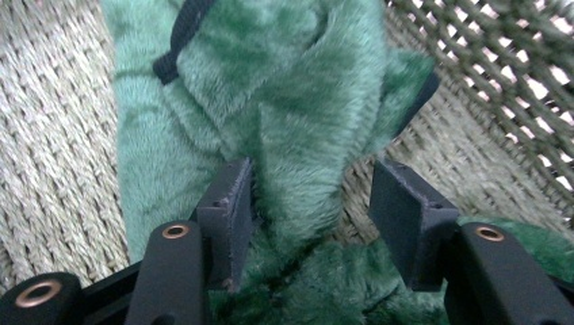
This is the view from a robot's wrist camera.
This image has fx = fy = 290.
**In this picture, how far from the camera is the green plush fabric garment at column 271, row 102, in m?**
The green plush fabric garment at column 271, row 102 appears at a camera distance of 0.119 m.

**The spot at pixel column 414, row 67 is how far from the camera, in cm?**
Measured from the camera, the spot at pixel column 414, row 67 is 12.3 cm away.

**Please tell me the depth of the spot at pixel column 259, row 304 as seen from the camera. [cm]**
In this image, the depth of the spot at pixel column 259, row 304 is roughly 11.2 cm.

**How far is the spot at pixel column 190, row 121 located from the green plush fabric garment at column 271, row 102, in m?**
distance from the spot at pixel column 190, row 121 to the green plush fabric garment at column 271, row 102 is roughly 0.033 m

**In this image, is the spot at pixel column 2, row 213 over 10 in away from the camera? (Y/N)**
N

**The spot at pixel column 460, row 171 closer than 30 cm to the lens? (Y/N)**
Y

